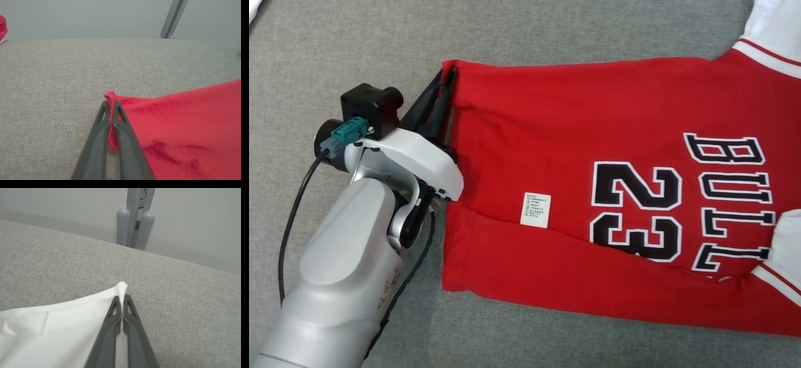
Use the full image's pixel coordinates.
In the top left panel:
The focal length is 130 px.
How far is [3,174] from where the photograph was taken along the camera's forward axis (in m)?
0.08

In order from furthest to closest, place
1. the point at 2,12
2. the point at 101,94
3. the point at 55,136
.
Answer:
the point at 2,12 > the point at 101,94 > the point at 55,136

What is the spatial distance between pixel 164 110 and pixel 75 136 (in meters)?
0.09

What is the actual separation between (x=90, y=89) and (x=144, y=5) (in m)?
0.47

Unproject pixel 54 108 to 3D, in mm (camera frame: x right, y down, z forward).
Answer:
(-64, 18, 121)

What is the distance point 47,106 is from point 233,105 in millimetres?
202

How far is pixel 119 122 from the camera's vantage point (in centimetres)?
8.1

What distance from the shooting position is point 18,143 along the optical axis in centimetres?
9.5

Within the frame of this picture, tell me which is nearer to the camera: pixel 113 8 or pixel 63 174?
pixel 63 174

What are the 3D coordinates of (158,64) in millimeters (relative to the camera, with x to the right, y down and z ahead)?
(57, -39, 198)

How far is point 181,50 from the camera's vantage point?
24.6 cm

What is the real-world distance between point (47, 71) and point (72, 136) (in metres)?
0.10

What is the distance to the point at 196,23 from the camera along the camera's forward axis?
0.57 meters

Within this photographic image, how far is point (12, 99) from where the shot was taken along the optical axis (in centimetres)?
12.2

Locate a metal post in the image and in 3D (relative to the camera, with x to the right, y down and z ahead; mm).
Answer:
(172,17), at (214, -297, 535)

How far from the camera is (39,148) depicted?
3.70 inches

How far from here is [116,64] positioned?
18.5cm

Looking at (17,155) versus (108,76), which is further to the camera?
(108,76)
